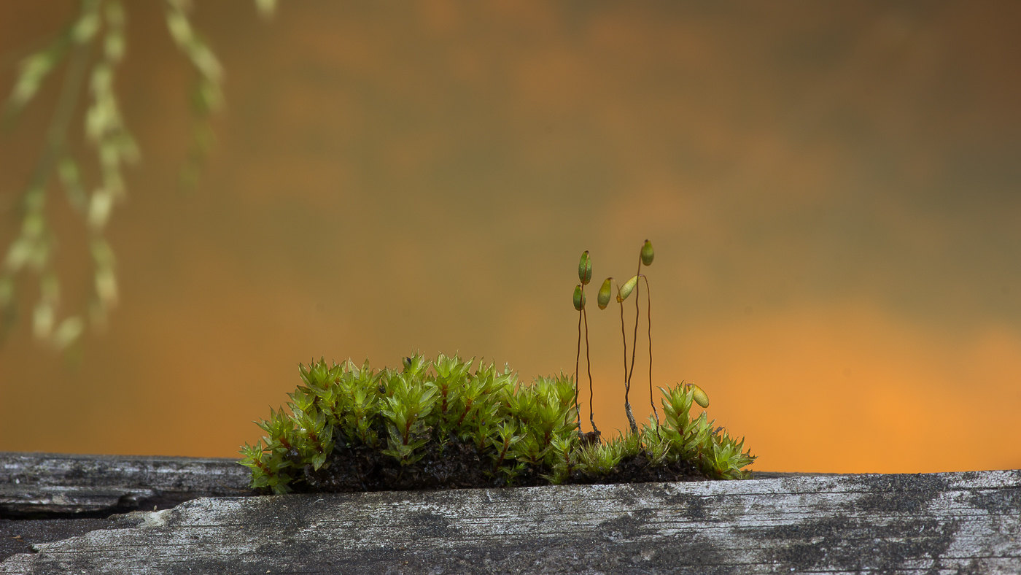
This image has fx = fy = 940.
> how about the slender seta stalk at (584, 317), is it farther than 20 centimeters from the camera
no
> I wonder if the point at (3, 478) is further away from the camera than the point at (620, 479).
yes
> Distance of the curved stalk at (650, 355) from the lens? Report lengths in centimeters.
about 15.0 centimeters
> Distance of the curved stalk at (650, 355) relative to the point at (299, 463)? Report lengths in centimeters.
about 5.7 centimeters
